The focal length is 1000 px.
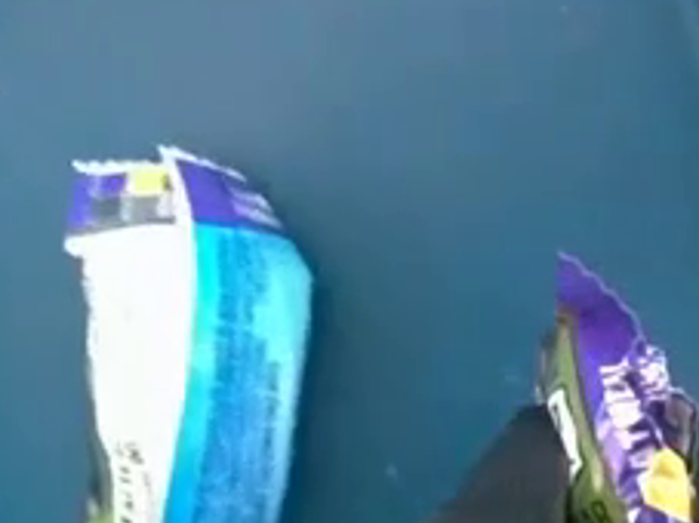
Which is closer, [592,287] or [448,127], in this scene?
[592,287]

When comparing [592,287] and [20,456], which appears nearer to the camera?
[592,287]

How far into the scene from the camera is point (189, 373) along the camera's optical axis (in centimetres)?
15.0

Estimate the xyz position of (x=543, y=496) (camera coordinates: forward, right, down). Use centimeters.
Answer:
(8.1, 1.6, 2.0)

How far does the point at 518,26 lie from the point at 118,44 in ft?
0.210

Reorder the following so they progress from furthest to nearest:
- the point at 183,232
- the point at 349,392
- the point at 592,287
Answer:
the point at 349,392 → the point at 183,232 → the point at 592,287

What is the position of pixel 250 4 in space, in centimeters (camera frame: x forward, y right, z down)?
(16.4, -1.5, -4.1)

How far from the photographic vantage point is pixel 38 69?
16.9 centimetres

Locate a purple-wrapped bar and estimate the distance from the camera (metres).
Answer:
(620, 484), 0.080 metres

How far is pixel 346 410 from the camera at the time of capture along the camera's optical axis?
6.73 inches

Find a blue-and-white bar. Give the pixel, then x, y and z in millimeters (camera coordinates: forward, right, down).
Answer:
(186, 426), at (151, -23, 25)

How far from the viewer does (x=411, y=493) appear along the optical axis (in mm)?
172

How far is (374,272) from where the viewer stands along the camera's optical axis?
167 mm

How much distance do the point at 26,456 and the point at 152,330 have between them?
4.5 centimetres

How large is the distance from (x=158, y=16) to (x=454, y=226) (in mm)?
57

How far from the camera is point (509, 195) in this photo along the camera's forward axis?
0.534 feet

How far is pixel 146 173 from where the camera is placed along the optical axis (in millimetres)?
157

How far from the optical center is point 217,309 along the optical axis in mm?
150

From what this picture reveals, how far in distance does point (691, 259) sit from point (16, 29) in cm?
11.5
